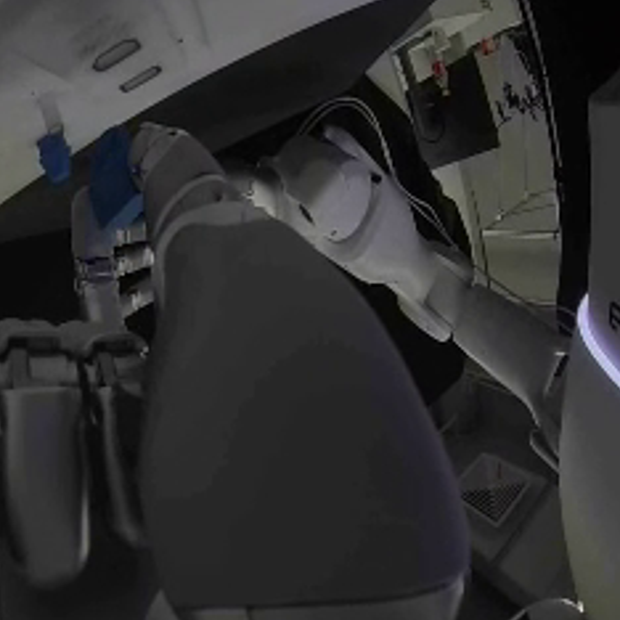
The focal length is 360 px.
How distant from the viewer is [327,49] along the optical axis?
1.074 ft

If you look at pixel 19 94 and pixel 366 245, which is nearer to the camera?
pixel 19 94

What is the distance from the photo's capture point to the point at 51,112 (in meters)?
0.13

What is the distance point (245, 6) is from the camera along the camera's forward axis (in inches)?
6.07

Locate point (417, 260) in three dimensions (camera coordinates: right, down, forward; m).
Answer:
(0.154, -0.052, 0.515)

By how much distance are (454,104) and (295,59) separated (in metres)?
1.53

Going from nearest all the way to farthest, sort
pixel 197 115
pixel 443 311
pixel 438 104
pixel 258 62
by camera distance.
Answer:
pixel 258 62
pixel 197 115
pixel 443 311
pixel 438 104

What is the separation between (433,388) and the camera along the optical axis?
168.9 centimetres

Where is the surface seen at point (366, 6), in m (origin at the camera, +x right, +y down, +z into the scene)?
(0.061, -0.189, 0.256)

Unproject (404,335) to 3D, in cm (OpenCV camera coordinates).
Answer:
(40.2, 8.6, 155.5)

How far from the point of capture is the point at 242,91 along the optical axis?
1.100 feet

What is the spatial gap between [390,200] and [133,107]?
12.47 inches

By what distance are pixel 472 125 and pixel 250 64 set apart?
157.0cm

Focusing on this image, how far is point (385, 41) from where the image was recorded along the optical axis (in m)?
0.40

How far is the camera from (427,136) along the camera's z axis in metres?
1.71

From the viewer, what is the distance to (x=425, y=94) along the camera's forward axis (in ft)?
5.40

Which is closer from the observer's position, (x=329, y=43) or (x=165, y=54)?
(x=165, y=54)

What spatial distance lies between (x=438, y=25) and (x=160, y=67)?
1.54 meters

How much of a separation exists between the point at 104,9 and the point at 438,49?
1677mm

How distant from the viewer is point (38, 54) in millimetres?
91

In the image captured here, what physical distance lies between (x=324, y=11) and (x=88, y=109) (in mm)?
165

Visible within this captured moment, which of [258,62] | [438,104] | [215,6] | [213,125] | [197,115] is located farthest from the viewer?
[438,104]

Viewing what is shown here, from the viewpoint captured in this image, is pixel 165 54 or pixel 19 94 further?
pixel 165 54
